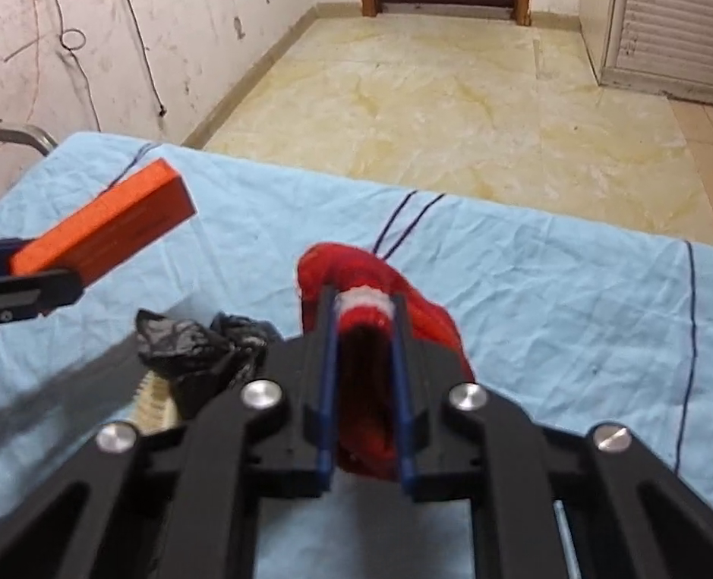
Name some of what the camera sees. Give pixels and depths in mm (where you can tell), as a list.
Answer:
- bag (194,349): 161 mm
- red knitted sock (414,319)

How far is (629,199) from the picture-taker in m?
1.22

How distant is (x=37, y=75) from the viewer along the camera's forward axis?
84.5cm

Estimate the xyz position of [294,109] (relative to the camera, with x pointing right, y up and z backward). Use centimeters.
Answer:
(-24.2, 68.3, -168.7)

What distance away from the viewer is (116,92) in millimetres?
1121

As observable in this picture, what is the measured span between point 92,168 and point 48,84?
2.916 ft

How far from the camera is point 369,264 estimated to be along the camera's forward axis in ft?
0.40

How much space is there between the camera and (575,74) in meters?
1.66

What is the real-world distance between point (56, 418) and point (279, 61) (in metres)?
2.11

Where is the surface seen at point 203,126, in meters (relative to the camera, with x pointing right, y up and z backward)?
(-0.570, 0.583, -1.580)

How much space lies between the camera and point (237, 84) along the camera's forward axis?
1726mm

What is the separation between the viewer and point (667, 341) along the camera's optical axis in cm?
18.0

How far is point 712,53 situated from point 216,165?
1991 millimetres

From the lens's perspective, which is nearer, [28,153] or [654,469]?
[654,469]

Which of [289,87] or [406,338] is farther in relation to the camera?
[289,87]

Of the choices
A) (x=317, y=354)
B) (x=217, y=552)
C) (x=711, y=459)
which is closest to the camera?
(x=217, y=552)

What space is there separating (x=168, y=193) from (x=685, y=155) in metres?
1.71

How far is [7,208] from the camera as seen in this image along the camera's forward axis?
295 millimetres
